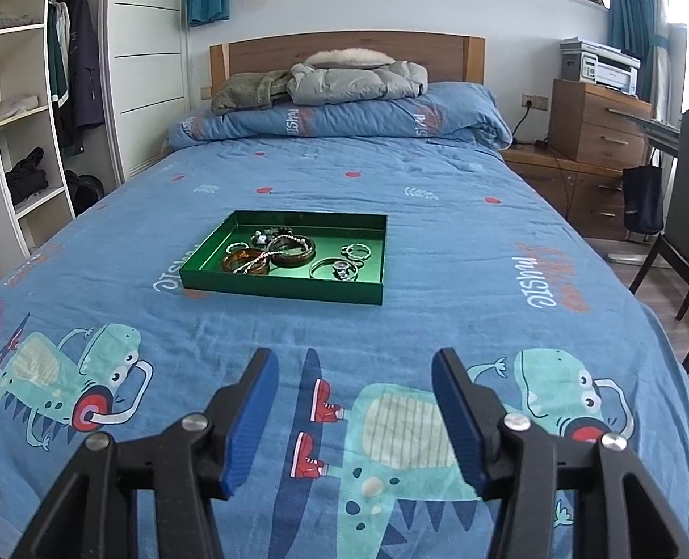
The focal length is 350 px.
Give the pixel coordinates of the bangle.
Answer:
(246, 261)

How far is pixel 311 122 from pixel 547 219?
104.2 cm

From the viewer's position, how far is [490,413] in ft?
0.263

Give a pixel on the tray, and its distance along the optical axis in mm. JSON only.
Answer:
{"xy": [281, 287], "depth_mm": 463}

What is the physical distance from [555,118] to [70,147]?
2.540 meters

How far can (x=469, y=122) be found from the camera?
1.304m

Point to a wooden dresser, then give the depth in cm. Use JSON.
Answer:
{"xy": [599, 131], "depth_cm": 129.3}

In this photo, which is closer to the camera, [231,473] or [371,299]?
[231,473]

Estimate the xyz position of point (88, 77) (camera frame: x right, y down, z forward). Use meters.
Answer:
(-1.178, -0.891, 1.059)

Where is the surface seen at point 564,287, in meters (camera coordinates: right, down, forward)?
(0.347, 0.016, 0.472)

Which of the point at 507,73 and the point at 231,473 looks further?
the point at 507,73

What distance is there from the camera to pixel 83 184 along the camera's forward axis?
1326 mm

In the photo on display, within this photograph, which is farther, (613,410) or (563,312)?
(563,312)

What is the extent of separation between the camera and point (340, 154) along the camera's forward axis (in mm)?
1131

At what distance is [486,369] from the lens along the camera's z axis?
35.3 cm

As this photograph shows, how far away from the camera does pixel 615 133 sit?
4.173 feet

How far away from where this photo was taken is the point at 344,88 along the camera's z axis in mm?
1297

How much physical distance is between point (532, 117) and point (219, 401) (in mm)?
2175

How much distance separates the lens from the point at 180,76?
171.4 centimetres

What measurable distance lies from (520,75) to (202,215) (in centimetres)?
185.1
